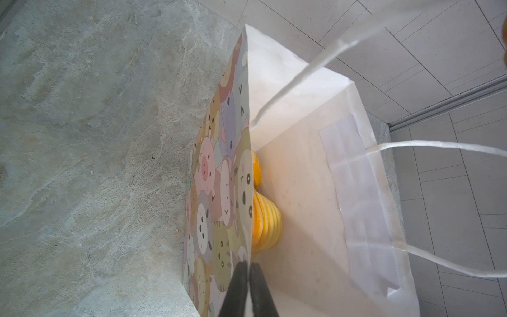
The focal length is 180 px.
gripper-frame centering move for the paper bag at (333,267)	9 cm right, 9 cm down.
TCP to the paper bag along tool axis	6 cm.
